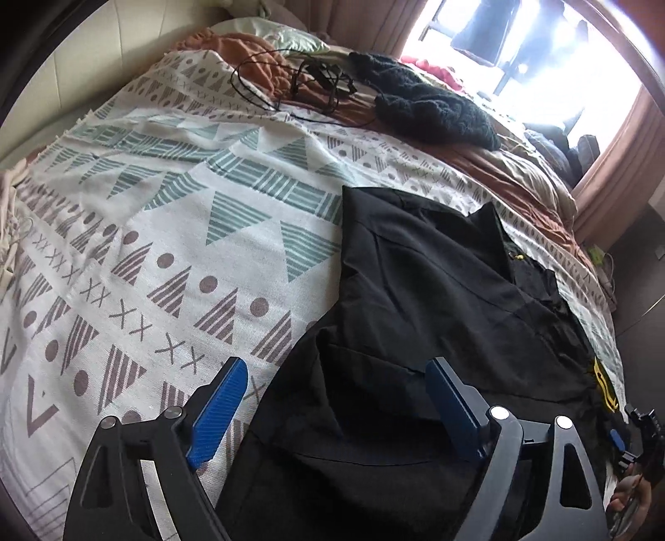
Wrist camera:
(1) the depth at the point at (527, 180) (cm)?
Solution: 60.1
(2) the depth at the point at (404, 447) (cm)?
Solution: 13.9
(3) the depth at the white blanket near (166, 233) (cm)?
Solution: 18.5
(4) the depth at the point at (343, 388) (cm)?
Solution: 15.0
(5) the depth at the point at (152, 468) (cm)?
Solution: 8.6
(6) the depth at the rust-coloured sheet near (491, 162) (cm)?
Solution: 56.4
